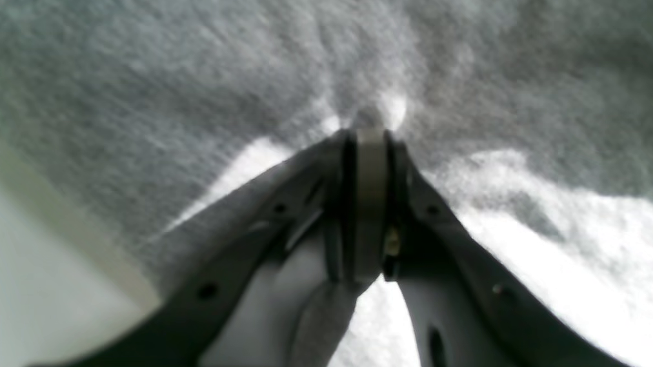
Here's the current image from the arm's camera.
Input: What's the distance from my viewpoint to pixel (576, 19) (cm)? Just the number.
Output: 12.9
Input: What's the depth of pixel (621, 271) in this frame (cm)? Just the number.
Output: 12.6
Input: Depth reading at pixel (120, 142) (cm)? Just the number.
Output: 11.6
